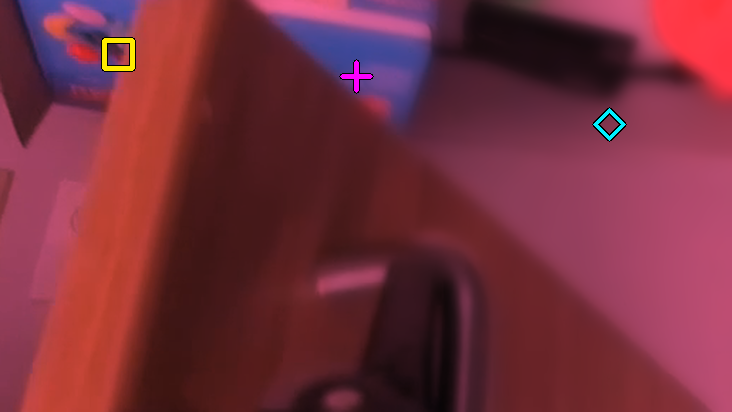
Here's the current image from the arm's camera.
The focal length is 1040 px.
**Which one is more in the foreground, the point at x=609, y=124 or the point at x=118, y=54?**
the point at x=118, y=54

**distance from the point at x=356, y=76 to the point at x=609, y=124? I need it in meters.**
0.303m

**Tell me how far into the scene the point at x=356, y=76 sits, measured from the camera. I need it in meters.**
0.769m

